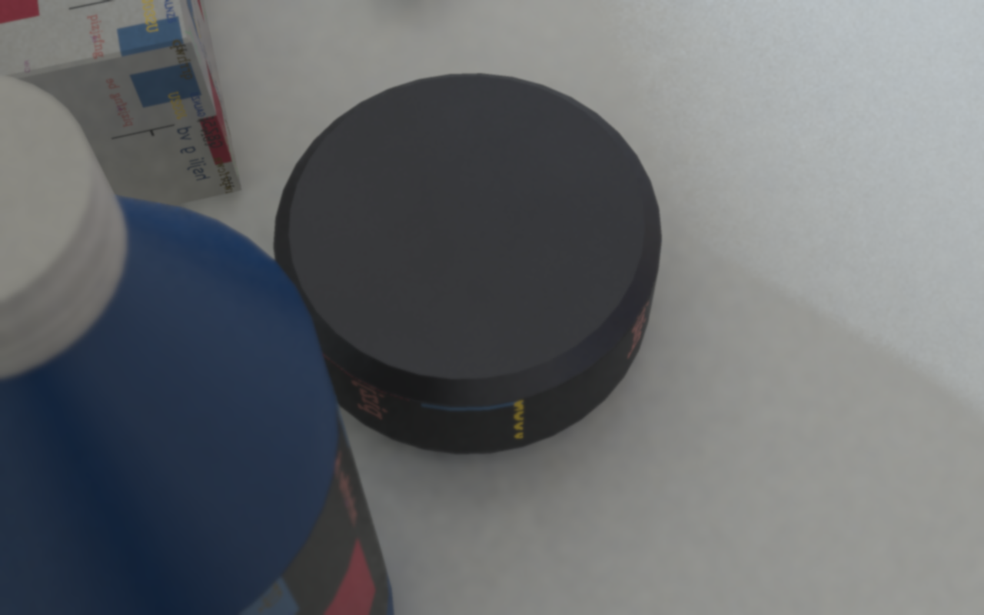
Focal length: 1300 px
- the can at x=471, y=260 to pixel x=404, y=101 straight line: 0.045 m
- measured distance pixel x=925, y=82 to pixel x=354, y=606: 0.211 m
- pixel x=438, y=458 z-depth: 0.292 m
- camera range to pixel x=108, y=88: 0.281 m
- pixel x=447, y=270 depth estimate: 0.274 m
